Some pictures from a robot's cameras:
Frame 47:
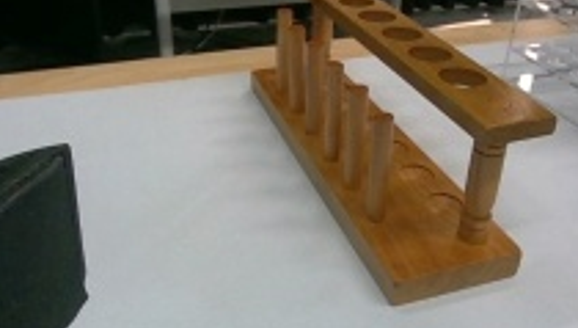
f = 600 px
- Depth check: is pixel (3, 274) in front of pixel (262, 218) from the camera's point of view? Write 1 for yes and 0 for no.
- 1
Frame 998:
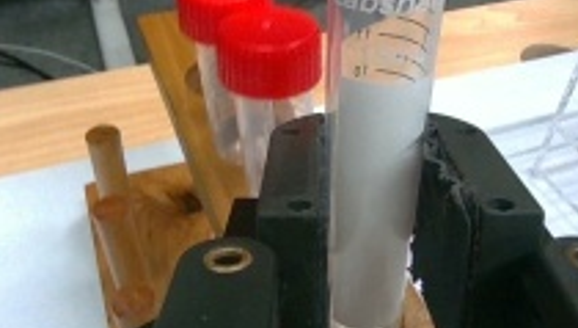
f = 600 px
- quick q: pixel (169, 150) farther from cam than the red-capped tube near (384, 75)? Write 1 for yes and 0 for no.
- 1
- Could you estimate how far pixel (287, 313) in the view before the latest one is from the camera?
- ~264 millimeters
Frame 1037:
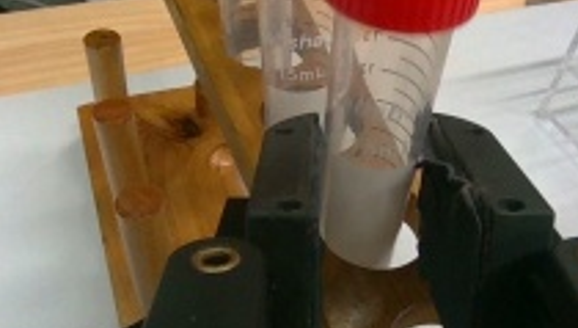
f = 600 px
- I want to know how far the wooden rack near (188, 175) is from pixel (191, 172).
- ~2 millimeters
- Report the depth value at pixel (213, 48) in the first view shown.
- ~2132 millimeters
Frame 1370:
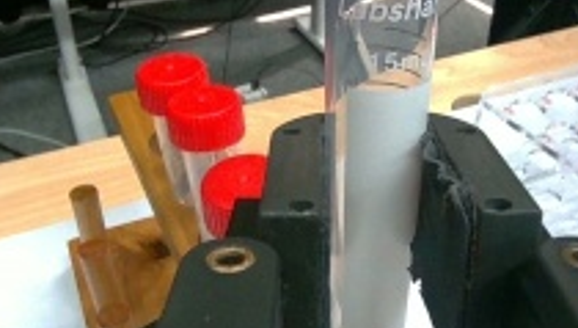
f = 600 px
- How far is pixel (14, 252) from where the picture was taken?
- ~301 millimeters
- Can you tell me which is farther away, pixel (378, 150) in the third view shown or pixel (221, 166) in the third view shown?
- pixel (221, 166) in the third view shown
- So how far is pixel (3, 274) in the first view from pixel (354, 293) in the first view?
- ~218 millimeters
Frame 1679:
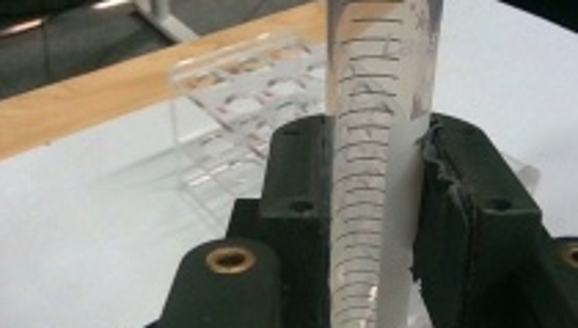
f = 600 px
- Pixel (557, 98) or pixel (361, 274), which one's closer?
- pixel (361, 274)
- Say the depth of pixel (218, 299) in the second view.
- ~64 millimeters
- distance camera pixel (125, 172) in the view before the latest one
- ~386 millimeters
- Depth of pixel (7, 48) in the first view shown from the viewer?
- ~2000 millimeters
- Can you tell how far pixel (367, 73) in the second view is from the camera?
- ~75 millimeters
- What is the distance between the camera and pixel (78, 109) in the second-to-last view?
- ~1519 millimeters
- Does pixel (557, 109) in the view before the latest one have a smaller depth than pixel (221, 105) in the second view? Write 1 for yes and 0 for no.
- 0
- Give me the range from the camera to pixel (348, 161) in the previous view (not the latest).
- ~83 millimeters
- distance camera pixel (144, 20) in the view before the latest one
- ~2003 millimeters
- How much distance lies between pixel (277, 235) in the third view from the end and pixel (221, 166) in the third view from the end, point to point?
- ~145 millimeters
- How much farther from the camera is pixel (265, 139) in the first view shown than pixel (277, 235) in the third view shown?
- 317 millimeters
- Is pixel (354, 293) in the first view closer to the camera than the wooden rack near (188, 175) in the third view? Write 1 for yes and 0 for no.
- 0
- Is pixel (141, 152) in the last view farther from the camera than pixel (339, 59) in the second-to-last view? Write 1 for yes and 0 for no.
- 1
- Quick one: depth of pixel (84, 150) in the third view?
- ~239 millimeters
